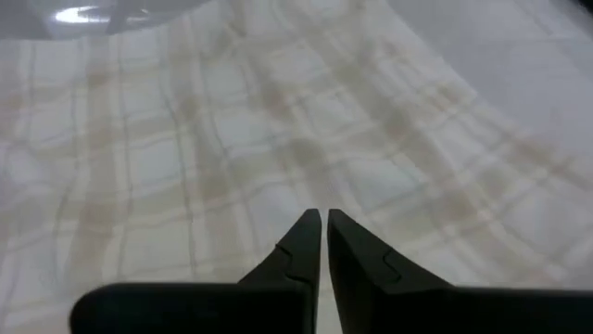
[INFO] lateral correction for the cloth near x=242, y=115: Left.
[INFO] range to the cloth near x=242, y=115: 24.5 cm.
[INFO] EE-frame vertical error the cloth near x=242, y=115: 1.0 cm up.
